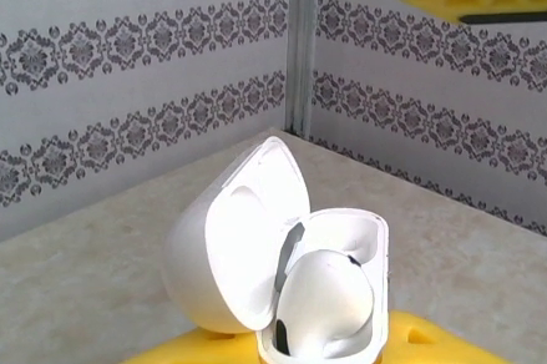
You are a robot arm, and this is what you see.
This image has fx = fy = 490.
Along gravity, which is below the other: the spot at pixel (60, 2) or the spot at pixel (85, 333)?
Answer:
The spot at pixel (85, 333)
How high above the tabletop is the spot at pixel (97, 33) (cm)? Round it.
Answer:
22 centimeters
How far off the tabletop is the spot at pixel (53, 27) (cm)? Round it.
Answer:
23 centimeters
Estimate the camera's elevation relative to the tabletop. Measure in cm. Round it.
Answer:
38 centimeters
